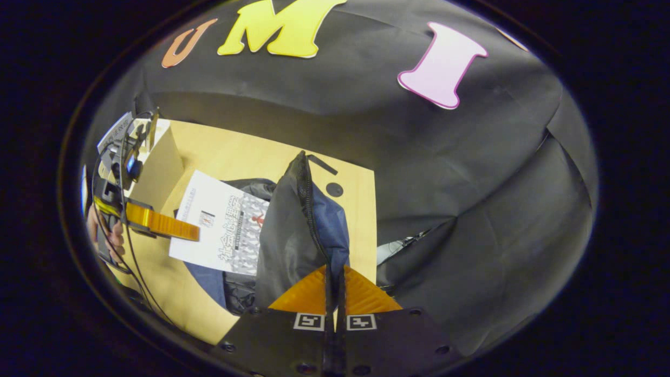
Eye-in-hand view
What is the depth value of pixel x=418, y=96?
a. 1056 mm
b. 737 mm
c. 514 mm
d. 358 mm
d
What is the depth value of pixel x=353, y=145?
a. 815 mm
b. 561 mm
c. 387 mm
b
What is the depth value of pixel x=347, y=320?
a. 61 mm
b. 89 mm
a
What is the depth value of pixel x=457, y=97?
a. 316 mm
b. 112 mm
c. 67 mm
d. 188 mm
a
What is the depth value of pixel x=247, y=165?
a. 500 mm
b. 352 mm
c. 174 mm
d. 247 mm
a
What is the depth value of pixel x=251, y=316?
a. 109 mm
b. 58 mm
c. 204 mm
b
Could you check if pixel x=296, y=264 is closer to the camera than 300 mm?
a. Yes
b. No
a
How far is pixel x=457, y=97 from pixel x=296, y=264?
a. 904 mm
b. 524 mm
b
